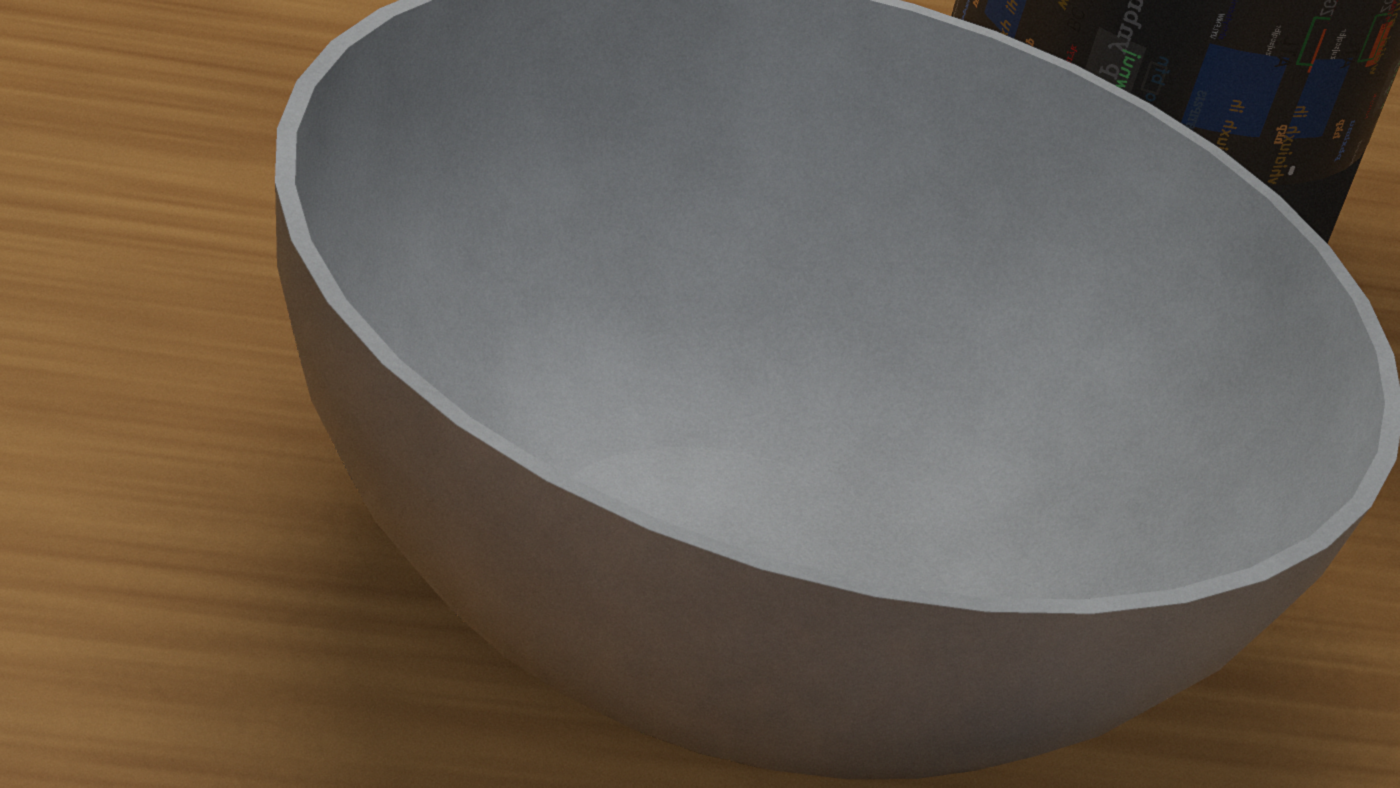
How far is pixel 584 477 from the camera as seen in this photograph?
1.826 feet

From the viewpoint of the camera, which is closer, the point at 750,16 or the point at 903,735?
the point at 903,735

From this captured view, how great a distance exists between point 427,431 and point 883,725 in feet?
0.25

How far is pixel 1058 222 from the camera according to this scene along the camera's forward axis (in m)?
0.58

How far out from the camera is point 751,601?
0.44 meters

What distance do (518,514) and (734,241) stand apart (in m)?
0.15

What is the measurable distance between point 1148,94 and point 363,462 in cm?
20.6

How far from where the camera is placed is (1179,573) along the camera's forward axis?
53.6cm

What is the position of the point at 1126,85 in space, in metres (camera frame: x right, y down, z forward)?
(0.081, -0.058, 0.614)

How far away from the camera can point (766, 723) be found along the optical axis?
0.46 metres

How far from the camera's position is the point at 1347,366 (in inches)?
20.71

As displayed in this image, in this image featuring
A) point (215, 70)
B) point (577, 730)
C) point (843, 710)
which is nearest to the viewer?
point (843, 710)

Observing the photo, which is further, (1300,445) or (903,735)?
(1300,445)

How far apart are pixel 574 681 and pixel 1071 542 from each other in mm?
120

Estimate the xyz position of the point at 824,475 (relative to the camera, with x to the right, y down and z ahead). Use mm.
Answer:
(22, 14, 574)

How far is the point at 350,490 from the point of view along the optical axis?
54.5cm

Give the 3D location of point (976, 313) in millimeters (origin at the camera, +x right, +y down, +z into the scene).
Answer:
(50, -15, 585)

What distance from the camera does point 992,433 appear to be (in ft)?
1.89

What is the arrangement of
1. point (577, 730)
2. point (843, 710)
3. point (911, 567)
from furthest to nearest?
1. point (911, 567)
2. point (577, 730)
3. point (843, 710)

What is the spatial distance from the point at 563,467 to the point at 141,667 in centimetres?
9.2

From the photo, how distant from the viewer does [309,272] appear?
1.526 ft

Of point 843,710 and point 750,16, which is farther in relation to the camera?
point 750,16

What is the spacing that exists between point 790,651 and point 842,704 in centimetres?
1.4
